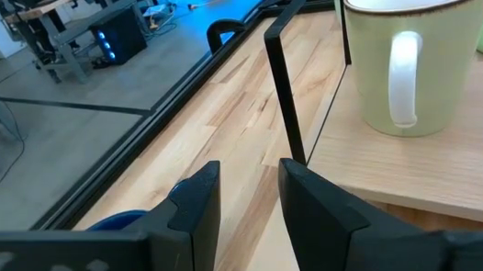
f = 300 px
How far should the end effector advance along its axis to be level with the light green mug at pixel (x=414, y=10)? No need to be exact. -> around 11 centimeters
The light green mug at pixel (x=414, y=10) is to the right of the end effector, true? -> yes
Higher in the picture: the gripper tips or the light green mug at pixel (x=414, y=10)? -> the light green mug at pixel (x=414, y=10)
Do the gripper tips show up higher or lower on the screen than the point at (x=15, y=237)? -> higher
